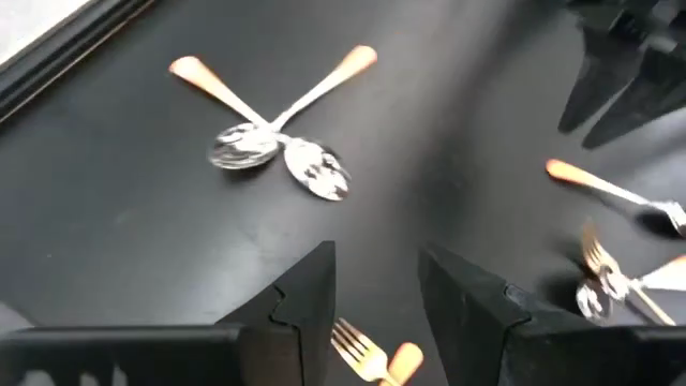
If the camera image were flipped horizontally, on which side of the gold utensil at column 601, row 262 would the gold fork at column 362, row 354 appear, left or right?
right
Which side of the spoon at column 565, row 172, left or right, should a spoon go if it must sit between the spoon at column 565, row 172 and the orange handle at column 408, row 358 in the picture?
left
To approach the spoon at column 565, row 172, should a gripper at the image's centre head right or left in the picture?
right
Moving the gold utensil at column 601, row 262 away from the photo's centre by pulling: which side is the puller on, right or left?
right
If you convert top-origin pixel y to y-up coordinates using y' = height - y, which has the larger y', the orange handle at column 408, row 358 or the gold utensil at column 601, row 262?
the gold utensil
